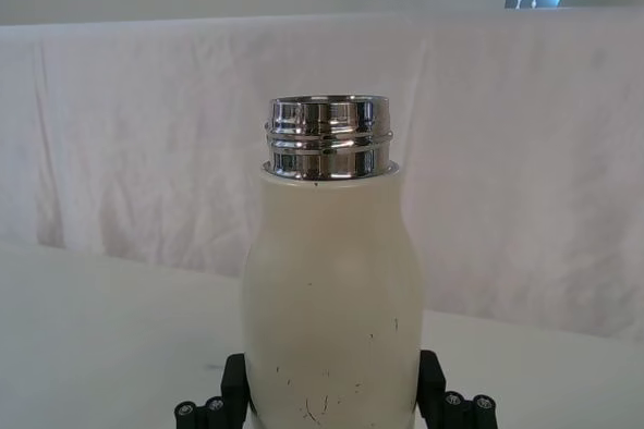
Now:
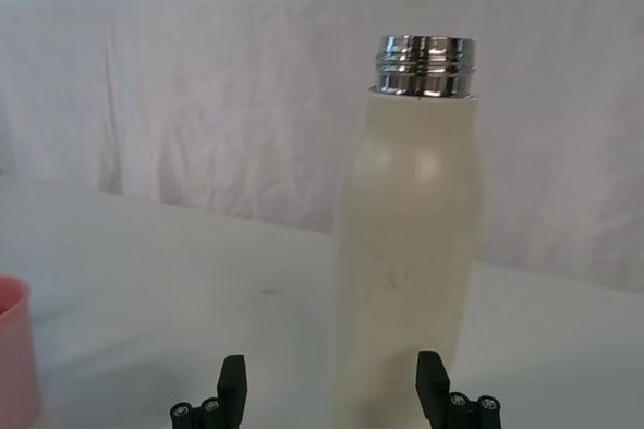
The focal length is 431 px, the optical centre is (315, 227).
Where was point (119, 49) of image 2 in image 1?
[52, 90]
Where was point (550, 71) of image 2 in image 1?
[509, 107]
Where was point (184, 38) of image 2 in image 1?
[122, 78]
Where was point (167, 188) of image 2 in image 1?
[111, 237]
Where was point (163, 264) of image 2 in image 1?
[95, 335]
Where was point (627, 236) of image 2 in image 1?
[599, 277]
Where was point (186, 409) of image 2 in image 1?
on the gripper
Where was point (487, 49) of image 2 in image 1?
[442, 86]
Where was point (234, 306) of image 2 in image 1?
[172, 389]
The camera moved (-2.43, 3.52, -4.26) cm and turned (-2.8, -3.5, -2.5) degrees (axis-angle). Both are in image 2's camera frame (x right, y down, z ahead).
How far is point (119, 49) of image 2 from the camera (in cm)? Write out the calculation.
Same point in image 1: (52, 90)
Lens distortion: small
Corrected for the turn = (52, 90) rotated by (2.8, 3.5, 2.5) degrees = (89, 61)
Shift in x = 89 - 119 = -30 px
Pixels from centre = 89 - 315 = -226 px
Depth = (focal length * move right - pixels from centre * move ahead) / shift = (431 * (-2.43) - (-226) * (-4.26)) / (-30) = (-1047.33 - 962.76) / (-30) = -2010.09 / (-30) = 67.0 cm
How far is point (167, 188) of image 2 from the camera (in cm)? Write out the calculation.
Same point in image 1: (111, 237)
Lens distortion: small
Corrected for the turn = (111, 237) rotated by (2.8, 3.5, 2.5) degrees = (142, 208)
Shift in x = 142 - 167 = -25 px
Pixels from centre = 142 - 315 = -173 px
Depth = (focal length * move right - pixels from centre * move ahead) / shift = (431 * (-2.43) - (-173) * (-4.26)) / (-25) = (-1047.33 - 736.98) / (-25) = -1784.31 / (-25) = 71.4 cm
